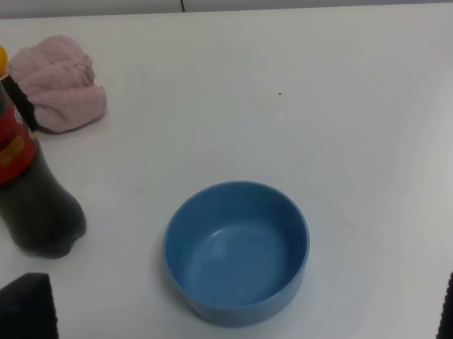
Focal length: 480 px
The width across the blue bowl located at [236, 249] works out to 11.4 cm.
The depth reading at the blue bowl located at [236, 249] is 41.0 cm.
